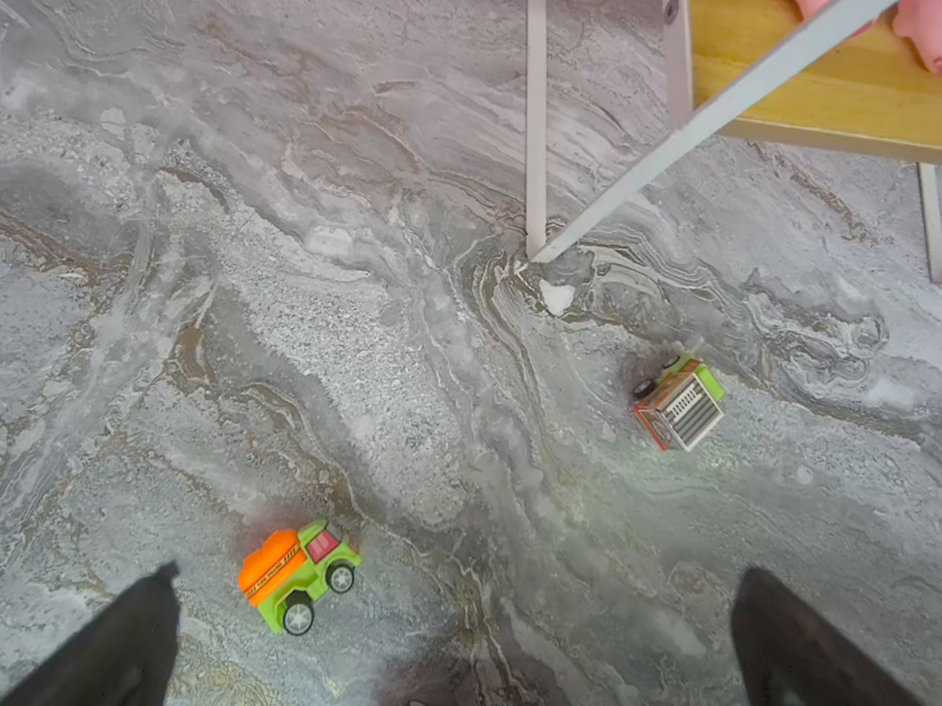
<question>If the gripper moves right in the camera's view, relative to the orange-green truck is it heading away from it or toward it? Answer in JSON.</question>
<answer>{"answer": "away from it"}</answer>
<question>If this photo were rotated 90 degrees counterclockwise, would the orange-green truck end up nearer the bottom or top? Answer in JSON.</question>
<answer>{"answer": "bottom"}</answer>
